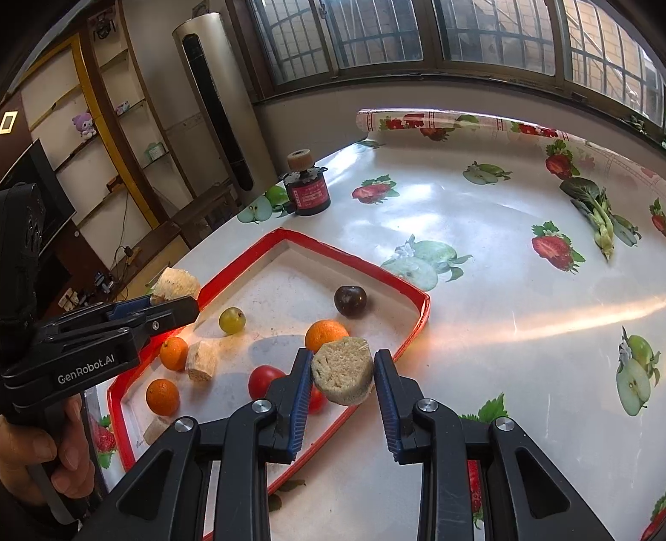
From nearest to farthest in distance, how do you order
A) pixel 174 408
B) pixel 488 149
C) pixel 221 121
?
pixel 174 408 < pixel 488 149 < pixel 221 121

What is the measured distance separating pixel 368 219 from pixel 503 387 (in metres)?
0.25

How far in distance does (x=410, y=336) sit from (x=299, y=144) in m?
1.92

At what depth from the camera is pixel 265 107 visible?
5.611 ft

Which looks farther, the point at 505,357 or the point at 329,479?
the point at 505,357

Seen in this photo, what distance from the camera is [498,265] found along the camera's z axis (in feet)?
0.75

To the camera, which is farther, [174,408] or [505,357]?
[174,408]

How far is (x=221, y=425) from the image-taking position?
6.7 cm

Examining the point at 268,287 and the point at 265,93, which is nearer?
the point at 268,287

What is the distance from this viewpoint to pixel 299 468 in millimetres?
141

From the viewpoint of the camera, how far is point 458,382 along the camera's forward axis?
16.4cm

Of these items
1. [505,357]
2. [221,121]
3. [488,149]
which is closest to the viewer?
[505,357]

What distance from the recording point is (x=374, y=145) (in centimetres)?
51.7

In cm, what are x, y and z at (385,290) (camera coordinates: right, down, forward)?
(4.7, 1.8, 22.9)

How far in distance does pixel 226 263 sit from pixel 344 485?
30.4 centimetres

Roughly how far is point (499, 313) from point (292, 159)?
30.0 cm

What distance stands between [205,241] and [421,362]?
333mm

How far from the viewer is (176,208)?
5.833ft

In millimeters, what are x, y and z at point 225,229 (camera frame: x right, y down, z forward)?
(-162, -64, 372)

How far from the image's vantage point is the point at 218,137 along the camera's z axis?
1577 millimetres

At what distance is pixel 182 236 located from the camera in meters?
1.54

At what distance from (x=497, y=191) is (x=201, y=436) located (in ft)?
1.39

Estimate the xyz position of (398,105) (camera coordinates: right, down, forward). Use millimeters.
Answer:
(333, -871, 1149)
